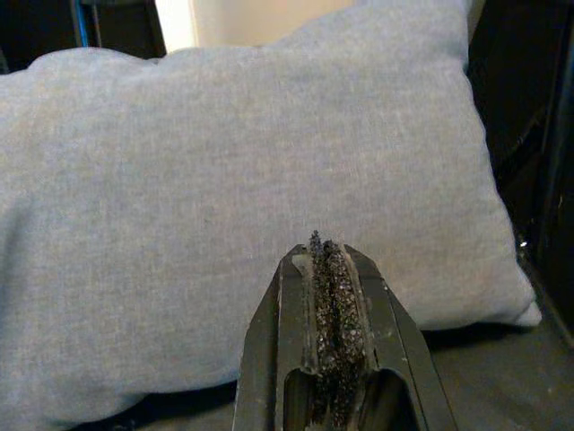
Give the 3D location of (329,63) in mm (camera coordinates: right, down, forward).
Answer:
(25, -90, 220)

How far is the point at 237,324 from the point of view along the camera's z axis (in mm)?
192

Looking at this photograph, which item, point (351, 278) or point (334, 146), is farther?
point (334, 146)

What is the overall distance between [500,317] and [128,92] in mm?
276

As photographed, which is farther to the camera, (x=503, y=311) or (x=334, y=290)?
(x=503, y=311)

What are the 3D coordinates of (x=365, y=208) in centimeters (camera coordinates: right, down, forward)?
(4.3, -0.2, 20.2)

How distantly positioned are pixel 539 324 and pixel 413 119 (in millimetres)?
184

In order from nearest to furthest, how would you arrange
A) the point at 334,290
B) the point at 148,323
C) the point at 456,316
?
the point at 334,290 < the point at 148,323 < the point at 456,316

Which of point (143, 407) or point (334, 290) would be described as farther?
point (143, 407)

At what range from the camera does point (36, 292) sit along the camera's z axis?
18.8 cm

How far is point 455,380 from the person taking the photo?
0.781 feet

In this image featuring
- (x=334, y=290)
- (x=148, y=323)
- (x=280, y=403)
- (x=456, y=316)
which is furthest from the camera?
(x=456, y=316)

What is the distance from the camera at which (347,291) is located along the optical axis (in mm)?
81

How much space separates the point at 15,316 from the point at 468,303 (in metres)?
0.255

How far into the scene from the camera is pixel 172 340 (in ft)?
0.620

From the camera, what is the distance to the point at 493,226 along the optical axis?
22.5 centimetres

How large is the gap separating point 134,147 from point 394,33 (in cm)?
17.9

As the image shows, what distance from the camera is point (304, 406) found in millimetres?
68

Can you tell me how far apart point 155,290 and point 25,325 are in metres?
0.070

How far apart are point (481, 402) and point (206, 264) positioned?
0.634 feet

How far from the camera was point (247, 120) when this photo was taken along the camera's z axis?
204 millimetres

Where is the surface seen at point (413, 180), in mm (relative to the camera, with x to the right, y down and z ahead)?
(73, -18, 210)

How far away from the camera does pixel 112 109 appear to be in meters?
0.209
